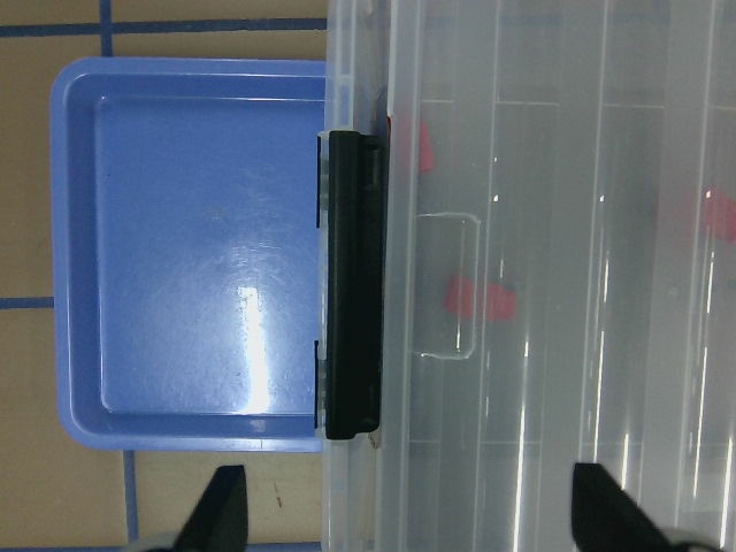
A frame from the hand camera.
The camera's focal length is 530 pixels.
Can you see the black bar?
yep
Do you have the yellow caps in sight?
nope
